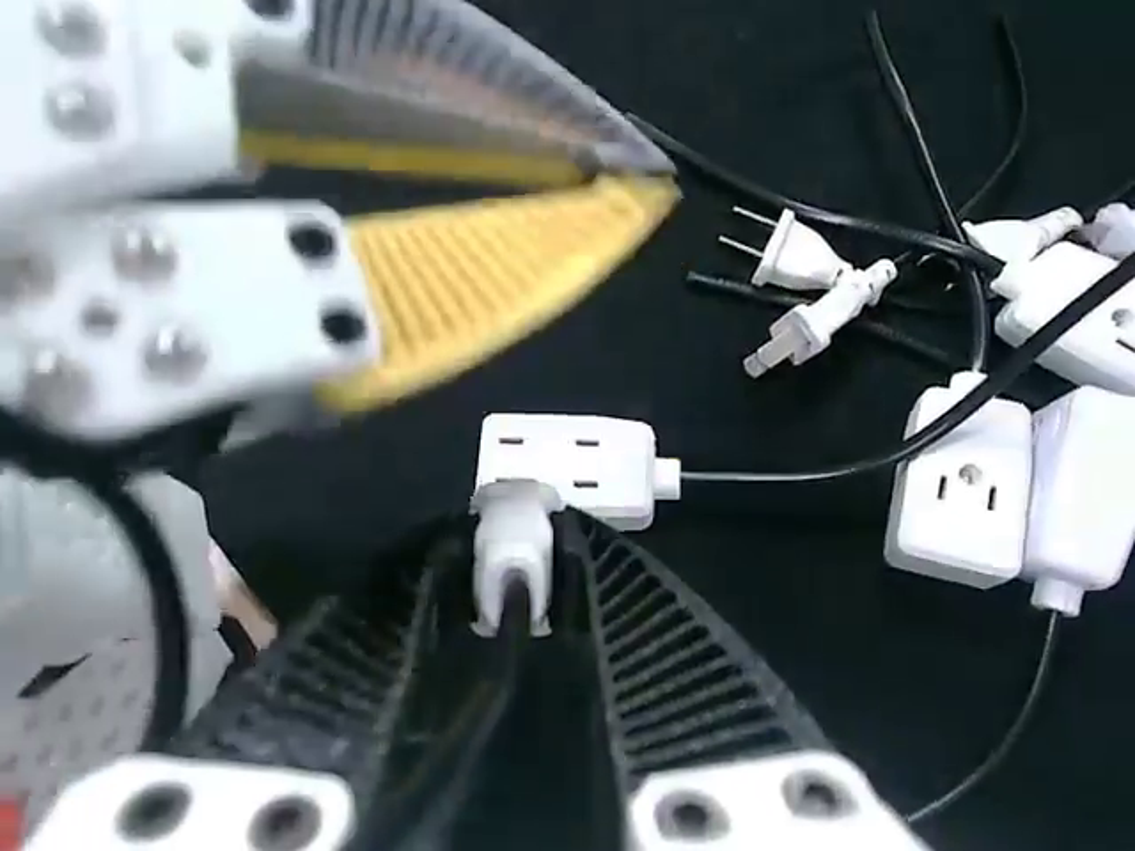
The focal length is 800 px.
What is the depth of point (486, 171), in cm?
12.0
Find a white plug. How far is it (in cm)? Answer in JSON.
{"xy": [1082, 513], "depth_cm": 19.5}
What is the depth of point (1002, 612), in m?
0.21
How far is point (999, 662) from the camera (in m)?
0.21
